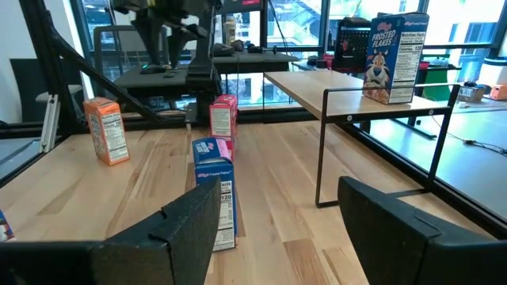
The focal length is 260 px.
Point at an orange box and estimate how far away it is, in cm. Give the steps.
Location: (103, 113)
Opposite edges: (99, 97), (115, 163)
Span in the image = √((115 - 99)² + (163 - 97)²) = 68 px
Actual span ≈ 13.5 cm
Distance = focal length × actual span / span in the image = 260 × 13.5 / 68 = 51.6 cm
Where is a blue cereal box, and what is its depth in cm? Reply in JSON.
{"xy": [398, 30], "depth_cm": 34.5}
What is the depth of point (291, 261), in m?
0.30
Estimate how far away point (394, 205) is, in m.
0.08
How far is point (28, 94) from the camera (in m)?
2.77
